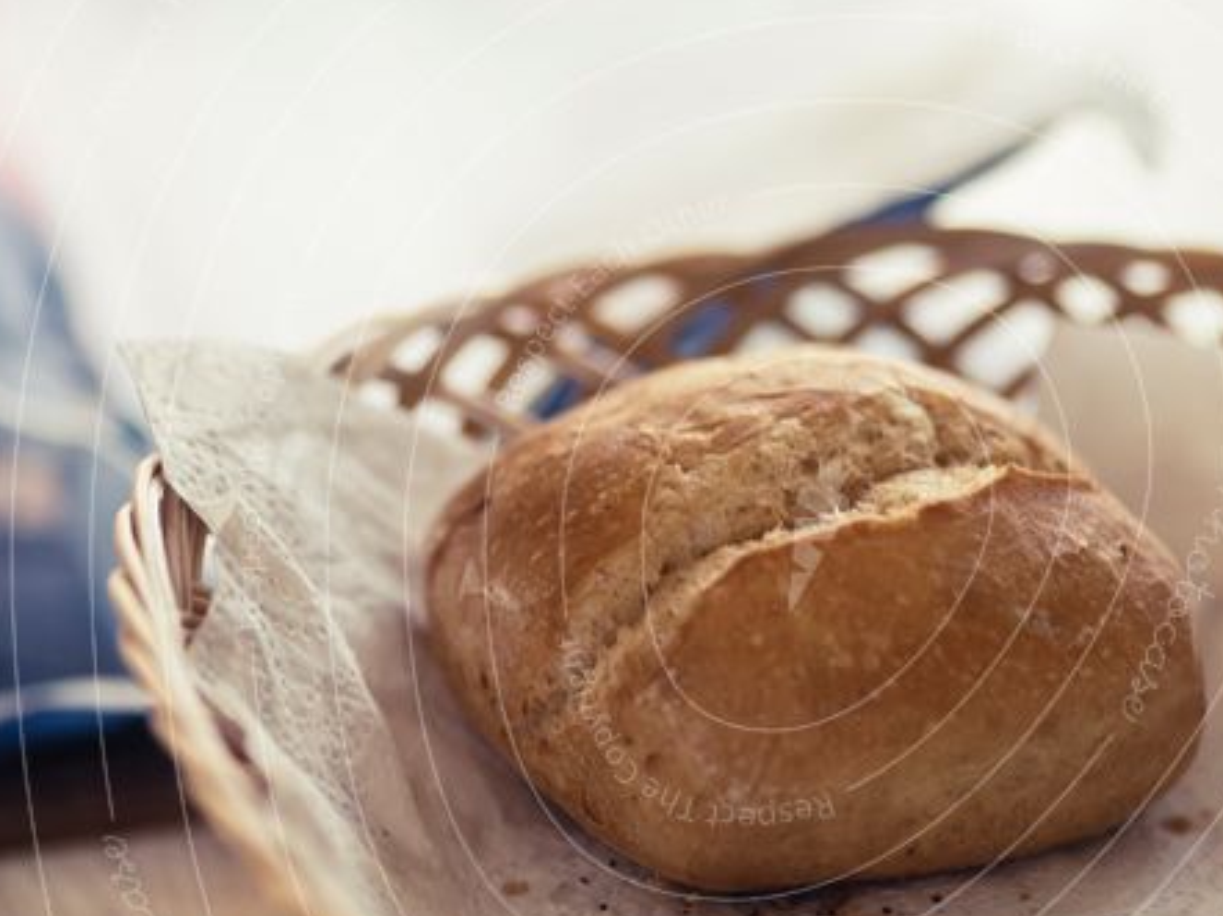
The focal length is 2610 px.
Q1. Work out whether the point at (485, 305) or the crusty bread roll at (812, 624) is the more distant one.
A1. point at (485, 305)

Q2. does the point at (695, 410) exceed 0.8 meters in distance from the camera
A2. no

